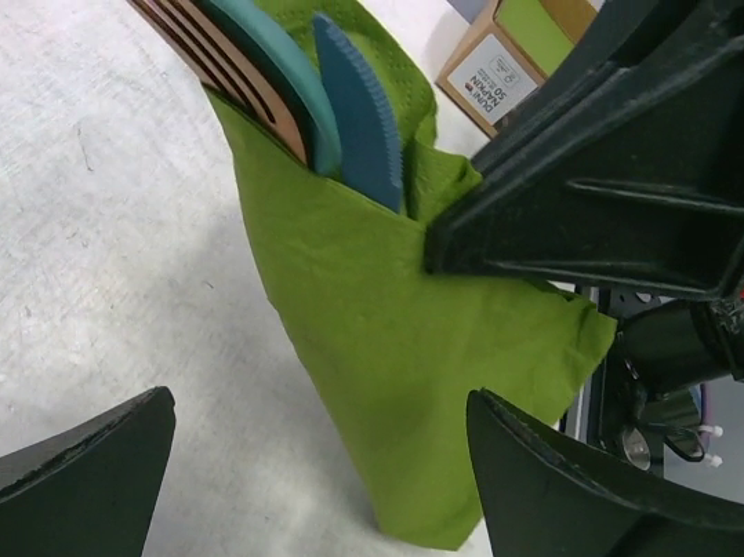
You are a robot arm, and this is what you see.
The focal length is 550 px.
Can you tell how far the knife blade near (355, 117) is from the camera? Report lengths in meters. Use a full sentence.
In camera coordinates, the knife blade near (355, 117) has a depth of 0.107 m.
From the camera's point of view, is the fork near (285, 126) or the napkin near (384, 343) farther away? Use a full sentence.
Of the napkin near (384, 343) and the fork near (285, 126), the more distant from the viewpoint is the napkin.
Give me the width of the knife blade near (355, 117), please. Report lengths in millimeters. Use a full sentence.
The knife blade near (355, 117) measures 11 mm across.
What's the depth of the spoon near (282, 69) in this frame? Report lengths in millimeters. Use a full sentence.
Seen from the camera, the spoon near (282, 69) lies at a depth of 94 mm.
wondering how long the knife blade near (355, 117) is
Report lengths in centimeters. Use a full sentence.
The maximum extent of the knife blade near (355, 117) is roughly 3.5 cm.
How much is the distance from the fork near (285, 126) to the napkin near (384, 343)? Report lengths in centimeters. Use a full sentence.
The distance of the fork near (285, 126) from the napkin near (384, 343) is about 6.5 cm.
